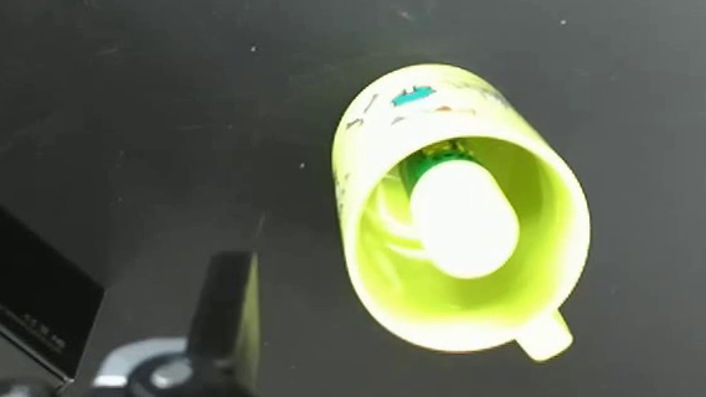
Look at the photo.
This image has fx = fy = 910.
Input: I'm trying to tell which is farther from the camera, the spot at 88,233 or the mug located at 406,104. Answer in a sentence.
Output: Looking at the spot at 88,233 and the mug located at 406,104, the one further back is the spot at 88,233.
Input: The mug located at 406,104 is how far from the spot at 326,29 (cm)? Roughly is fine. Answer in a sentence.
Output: The 3D distance between the spot at 326,29 and the mug located at 406,104 comes to 6 centimetres.
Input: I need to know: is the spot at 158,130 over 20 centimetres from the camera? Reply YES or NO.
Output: YES
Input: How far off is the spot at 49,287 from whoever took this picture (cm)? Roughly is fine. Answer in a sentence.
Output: From the viewpoint of this photo, the spot at 49,287 is 38 centimetres away.
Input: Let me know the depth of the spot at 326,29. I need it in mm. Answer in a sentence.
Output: The distance from the camera to the spot at 326,29 is 383 millimetres.
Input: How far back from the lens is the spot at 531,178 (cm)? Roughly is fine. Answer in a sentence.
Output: The z-distance from the camera to the spot at 531,178 is 33 centimetres.
